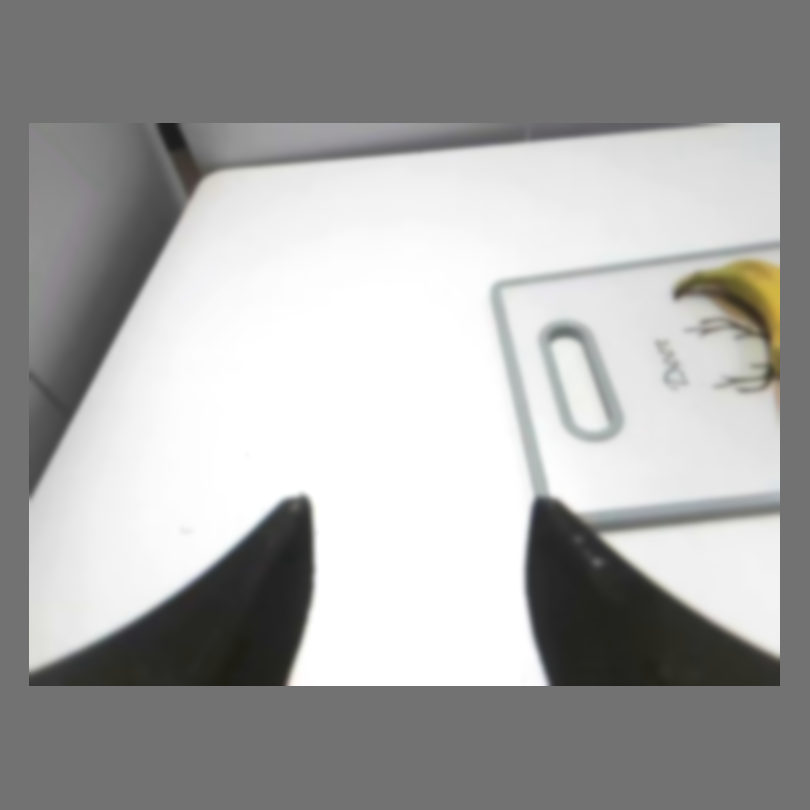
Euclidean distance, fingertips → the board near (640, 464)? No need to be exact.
29 cm
